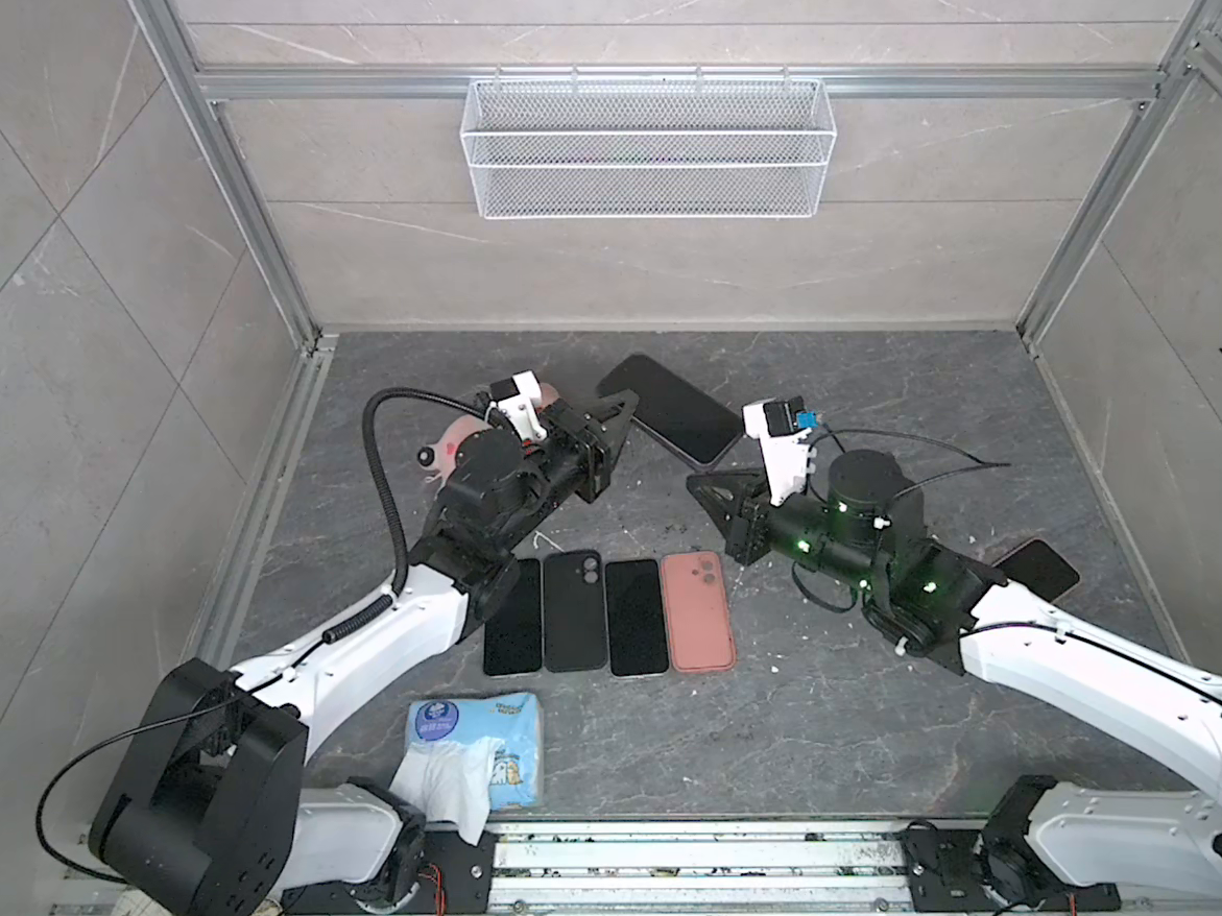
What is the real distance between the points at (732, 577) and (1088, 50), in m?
0.78
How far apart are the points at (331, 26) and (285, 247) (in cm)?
37.1
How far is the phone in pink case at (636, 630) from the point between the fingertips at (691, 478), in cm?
26.2
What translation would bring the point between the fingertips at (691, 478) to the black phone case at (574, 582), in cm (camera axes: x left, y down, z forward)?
13.2, 15.3, 19.9
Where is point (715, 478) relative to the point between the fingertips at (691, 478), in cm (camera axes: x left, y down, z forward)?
-2.0, -0.4, -3.5
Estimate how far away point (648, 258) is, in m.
1.18
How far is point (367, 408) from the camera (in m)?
0.69
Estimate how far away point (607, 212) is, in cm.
102.7
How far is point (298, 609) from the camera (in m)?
0.93
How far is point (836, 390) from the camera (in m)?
1.16
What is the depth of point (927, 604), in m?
0.57
